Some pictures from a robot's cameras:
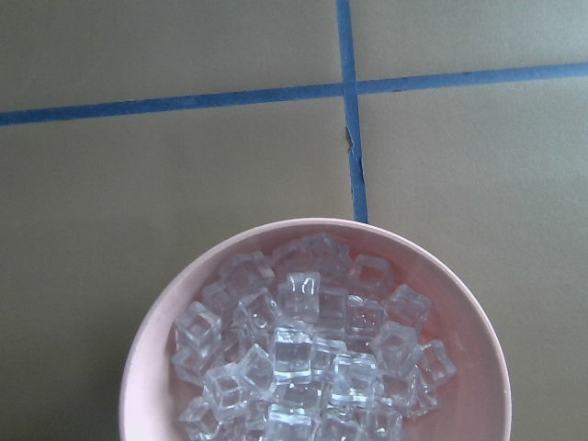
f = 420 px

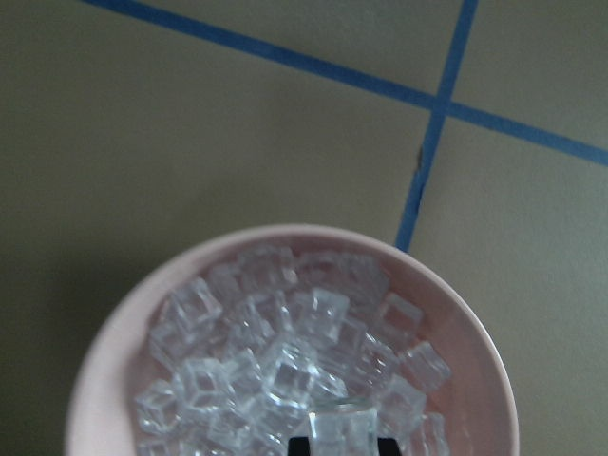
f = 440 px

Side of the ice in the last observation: right.
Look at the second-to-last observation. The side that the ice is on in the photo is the right.
